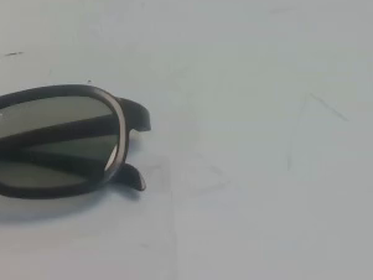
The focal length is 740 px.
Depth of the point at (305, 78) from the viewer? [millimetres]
342 millimetres

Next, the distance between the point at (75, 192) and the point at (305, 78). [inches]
4.8 inches

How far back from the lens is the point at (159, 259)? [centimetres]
27.6 centimetres

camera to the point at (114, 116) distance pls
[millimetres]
296 millimetres

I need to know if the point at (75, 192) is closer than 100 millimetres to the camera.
no

